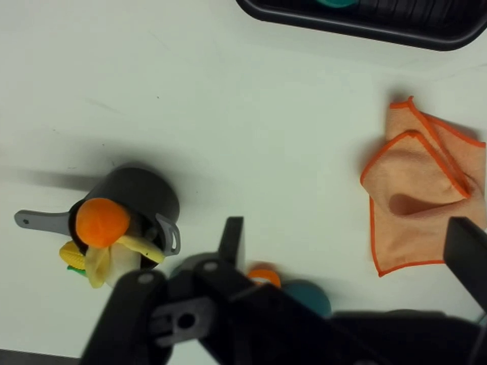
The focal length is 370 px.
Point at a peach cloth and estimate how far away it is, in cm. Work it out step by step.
Position in the image: (422, 176)
Edges: (367, 191), (484, 172)
Size in the image = sqrt((484 - 367)^2 + (191 - 172)^2) = 119 px
Actual size: about 14.6 cm
Depth = focal length * actual size / size in the image = 370 * 14.6 / 119 = 45.4 cm
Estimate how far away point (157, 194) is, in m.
0.455
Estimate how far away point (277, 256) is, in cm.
56.2
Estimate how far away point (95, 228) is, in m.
0.395
